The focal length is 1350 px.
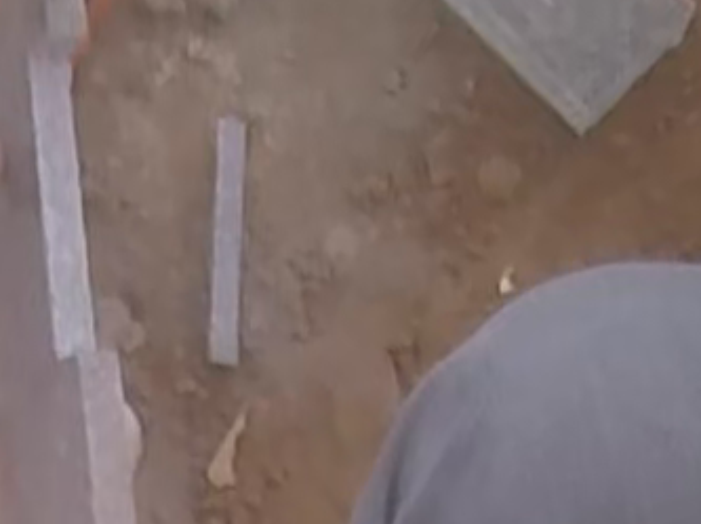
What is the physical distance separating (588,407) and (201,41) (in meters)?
0.459

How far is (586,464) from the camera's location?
27.5cm

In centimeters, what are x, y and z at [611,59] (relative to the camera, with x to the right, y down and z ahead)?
(12.9, -10.0, 66.7)

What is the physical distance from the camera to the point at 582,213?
674mm

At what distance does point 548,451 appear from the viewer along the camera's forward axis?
11.04 inches

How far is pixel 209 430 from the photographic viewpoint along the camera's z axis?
0.674 m

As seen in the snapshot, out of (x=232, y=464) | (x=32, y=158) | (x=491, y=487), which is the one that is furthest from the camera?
(x=232, y=464)

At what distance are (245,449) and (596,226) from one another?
20.8 centimetres

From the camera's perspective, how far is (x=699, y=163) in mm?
668

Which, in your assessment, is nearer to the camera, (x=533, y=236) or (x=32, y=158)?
(x=32, y=158)

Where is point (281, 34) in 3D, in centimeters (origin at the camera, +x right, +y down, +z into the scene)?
(-3.5, -11.5, 70.2)

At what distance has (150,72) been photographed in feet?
2.297

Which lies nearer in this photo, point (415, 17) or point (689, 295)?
point (689, 295)

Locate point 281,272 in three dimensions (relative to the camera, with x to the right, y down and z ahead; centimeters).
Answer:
(-3.5, 0.6, 68.5)

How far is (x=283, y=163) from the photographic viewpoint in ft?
2.270

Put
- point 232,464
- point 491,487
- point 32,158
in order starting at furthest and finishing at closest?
point 232,464 > point 32,158 > point 491,487

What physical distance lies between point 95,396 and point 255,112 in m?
0.217

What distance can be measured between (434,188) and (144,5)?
0.570 feet

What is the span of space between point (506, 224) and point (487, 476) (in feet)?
1.300

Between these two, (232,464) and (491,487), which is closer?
(491,487)

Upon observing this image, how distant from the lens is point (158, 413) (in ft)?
2.237

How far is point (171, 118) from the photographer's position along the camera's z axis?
0.698m

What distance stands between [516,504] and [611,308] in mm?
50
